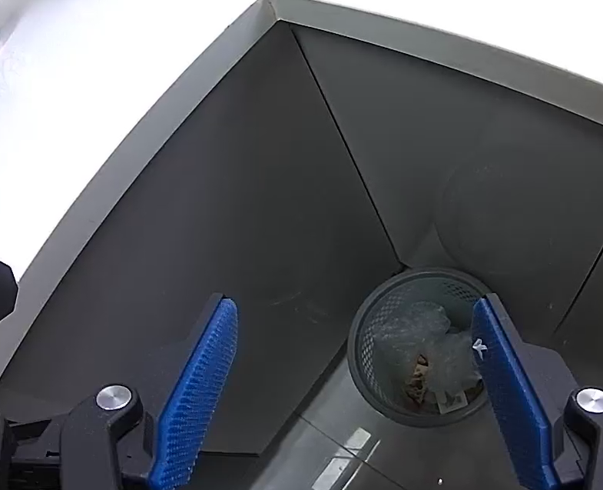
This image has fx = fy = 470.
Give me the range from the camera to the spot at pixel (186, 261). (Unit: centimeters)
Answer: 49.2 cm
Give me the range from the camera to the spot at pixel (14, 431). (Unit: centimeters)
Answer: 7.7 cm
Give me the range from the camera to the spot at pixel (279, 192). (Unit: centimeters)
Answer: 56.1 cm
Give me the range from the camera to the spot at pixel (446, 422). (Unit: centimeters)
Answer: 71.9 cm
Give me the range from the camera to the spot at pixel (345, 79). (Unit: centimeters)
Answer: 46.5 cm
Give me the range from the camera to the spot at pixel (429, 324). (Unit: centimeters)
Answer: 83.2 cm
